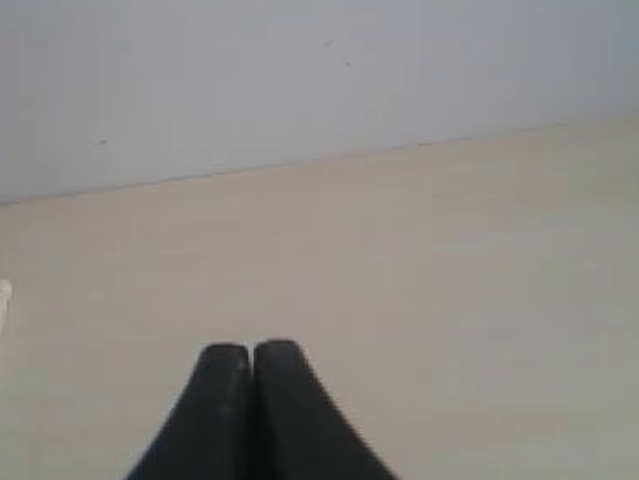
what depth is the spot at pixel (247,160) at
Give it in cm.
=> 69.0 centimetres or so.
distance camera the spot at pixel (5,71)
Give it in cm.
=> It's roughly 61.5 centimetres from the lens.
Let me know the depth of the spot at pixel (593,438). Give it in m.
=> I'd say 0.408 metres.
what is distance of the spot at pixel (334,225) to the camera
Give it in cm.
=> Around 60.0 centimetres.
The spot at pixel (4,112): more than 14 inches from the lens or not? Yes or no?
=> yes
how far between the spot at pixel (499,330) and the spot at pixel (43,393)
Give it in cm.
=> Somewhere around 25.3 centimetres.
